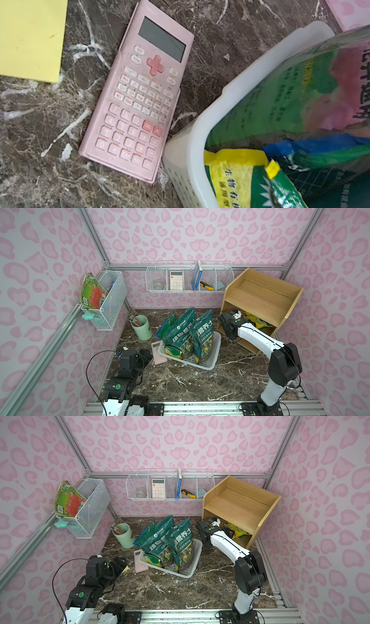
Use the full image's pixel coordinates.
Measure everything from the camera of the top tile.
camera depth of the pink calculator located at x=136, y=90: 29.5cm
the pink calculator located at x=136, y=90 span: 16.0cm
